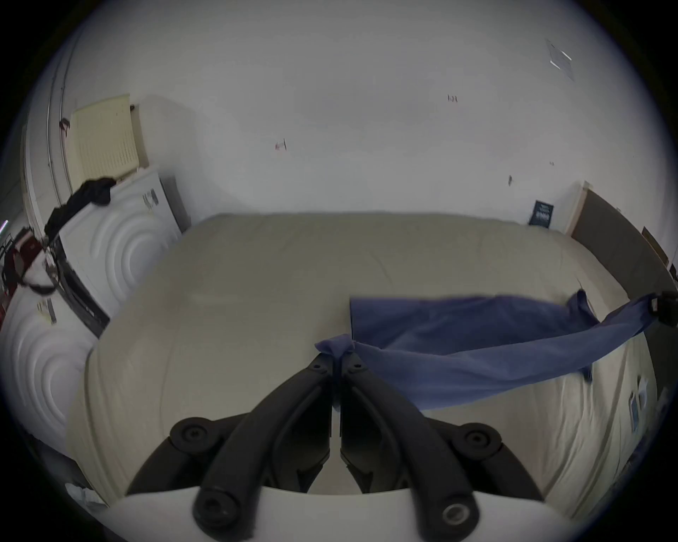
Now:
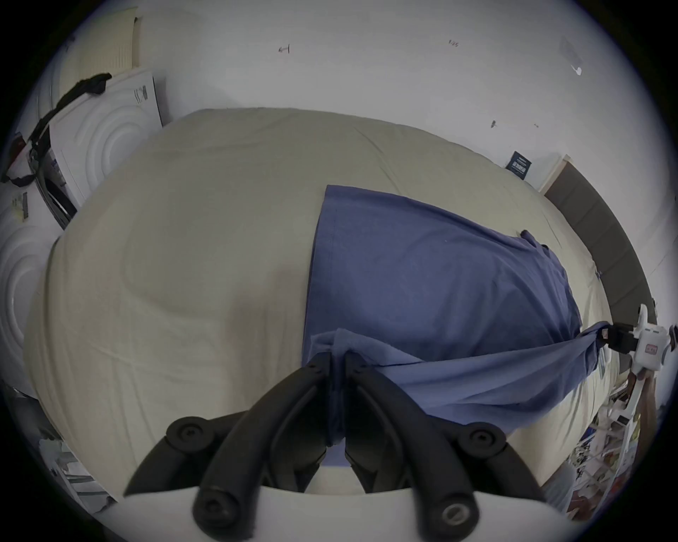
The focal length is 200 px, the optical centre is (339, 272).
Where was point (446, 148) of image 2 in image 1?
[465, 235]
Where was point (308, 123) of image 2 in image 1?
[314, 247]
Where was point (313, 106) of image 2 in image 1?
[321, 205]
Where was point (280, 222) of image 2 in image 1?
hidden
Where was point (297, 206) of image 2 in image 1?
hidden
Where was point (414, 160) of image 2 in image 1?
[429, 285]
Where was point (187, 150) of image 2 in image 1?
[196, 293]
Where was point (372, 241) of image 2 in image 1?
hidden
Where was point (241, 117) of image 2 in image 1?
[248, 237]
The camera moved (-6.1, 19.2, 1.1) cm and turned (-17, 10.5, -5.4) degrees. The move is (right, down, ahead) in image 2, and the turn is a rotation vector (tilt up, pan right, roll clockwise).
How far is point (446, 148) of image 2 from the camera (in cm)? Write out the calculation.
In image 1: (465, 235)
Lens distortion: too large to triangulate
Estimated depth ≈ 56.4 cm
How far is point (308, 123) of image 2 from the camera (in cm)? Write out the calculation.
In image 1: (314, 247)
Lens distortion: too large to triangulate
Estimated depth ≈ 46.2 cm
